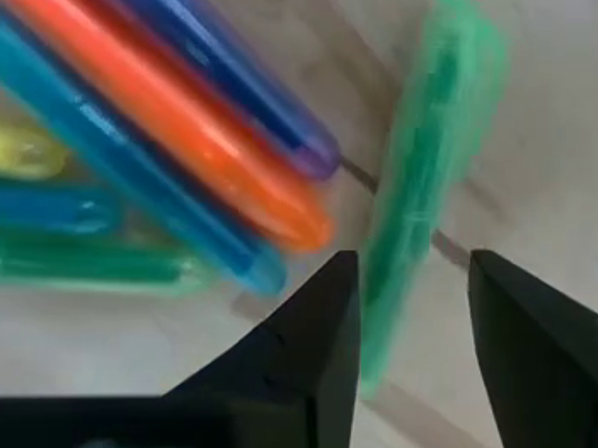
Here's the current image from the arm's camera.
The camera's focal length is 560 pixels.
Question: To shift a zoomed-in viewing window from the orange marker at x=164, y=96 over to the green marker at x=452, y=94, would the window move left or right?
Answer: right

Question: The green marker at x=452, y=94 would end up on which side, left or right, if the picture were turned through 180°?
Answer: left

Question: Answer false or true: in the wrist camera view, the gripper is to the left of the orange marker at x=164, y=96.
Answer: false

